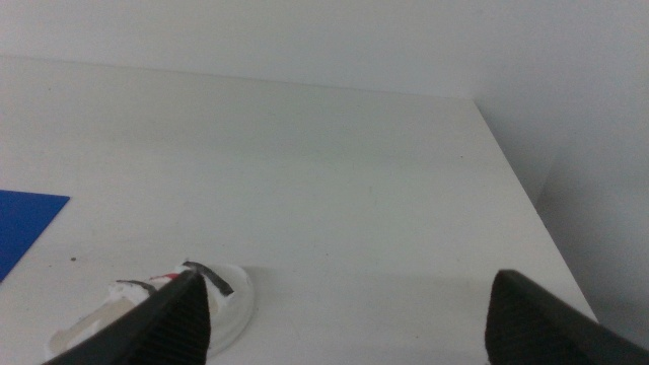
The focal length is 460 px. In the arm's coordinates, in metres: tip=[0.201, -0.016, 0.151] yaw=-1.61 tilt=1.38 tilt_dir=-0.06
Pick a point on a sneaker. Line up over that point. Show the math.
Sneaker: pixel (225, 306)
Going straight down, the gripper lands: below the picture
Offset right in the picture: about -0.057 m
Offset up in the picture: about 0.120 m
Picture right, in the arm's axes = (cos(yaw), sin(yaw)) = (cos(-1.61), sin(-1.61)) = (-0.039, -0.999)
Picture up, in the arm's axes = (-sin(yaw), cos(yaw)) = (0.999, -0.039)
Move = offset right * picture right + offset up * picture up = -0.057 * (-0.039, -0.999) + 0.120 * (0.999, -0.039) = (0.122, 0.052) m
New position = tip + move = (0.201, -0.016) + (0.122, 0.052) = (0.323, 0.036) m
Distance to move = sqrt(0.122^2 + 0.052^2) = 0.133 m
Lined up before moving (within 0.02 m)? 0.133 >= 0.02, so no
